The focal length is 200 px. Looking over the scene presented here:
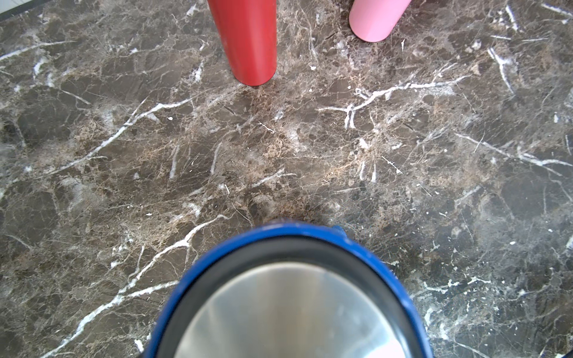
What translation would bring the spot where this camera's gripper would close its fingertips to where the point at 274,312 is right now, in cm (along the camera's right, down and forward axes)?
(-0.4, -0.5, -2.3)

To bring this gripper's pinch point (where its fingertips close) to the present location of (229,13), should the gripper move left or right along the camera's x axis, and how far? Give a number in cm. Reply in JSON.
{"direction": "left", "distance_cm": 4.8}

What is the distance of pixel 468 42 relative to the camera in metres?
0.295

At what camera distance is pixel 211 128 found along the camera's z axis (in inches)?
10.70

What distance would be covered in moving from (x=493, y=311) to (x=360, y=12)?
0.403 metres

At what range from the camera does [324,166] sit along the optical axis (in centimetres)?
27.1

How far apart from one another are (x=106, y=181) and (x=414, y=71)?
0.444 meters

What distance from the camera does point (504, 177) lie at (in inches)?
10.88

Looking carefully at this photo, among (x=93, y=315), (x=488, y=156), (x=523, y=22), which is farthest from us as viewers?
(x=523, y=22)

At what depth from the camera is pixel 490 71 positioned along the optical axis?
0.955ft

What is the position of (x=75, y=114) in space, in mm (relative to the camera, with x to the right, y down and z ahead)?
(-280, -80, 268)

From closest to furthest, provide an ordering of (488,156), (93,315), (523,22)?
(93,315) < (488,156) < (523,22)

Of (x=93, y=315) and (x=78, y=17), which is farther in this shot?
(x=78, y=17)

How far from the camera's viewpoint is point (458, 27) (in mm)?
297

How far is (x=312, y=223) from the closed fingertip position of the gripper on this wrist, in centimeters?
17.2

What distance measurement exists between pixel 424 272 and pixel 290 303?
0.228 meters

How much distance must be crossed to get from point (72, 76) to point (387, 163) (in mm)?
444

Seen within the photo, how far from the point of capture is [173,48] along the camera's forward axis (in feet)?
0.922

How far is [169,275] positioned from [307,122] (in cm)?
25.7

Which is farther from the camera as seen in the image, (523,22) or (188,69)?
(523,22)

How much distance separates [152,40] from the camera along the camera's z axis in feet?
0.923

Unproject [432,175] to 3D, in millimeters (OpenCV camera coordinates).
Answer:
(203, -3, 274)

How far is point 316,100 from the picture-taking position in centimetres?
28.0

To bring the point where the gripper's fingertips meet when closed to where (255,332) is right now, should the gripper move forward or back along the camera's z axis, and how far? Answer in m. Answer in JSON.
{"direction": "forward", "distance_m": 0.025}

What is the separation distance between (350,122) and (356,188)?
8.6 centimetres

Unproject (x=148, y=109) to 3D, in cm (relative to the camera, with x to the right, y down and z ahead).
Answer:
(-18.4, -8.7, 27.2)
